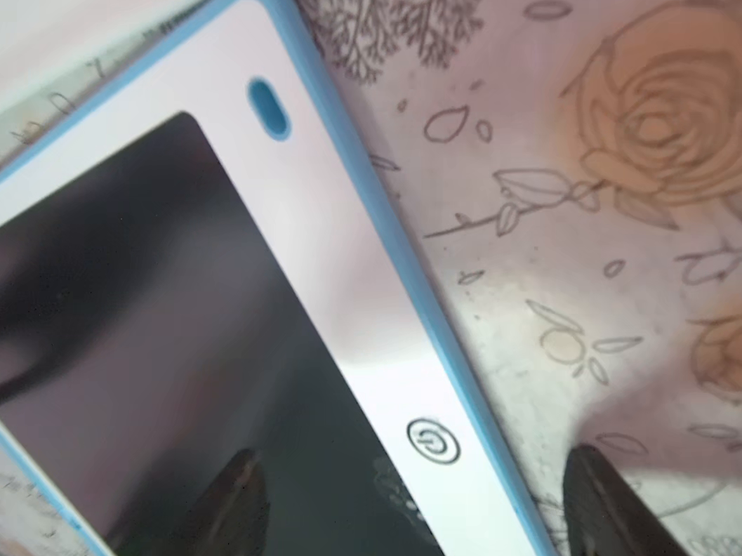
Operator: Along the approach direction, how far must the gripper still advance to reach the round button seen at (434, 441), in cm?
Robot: 0.9
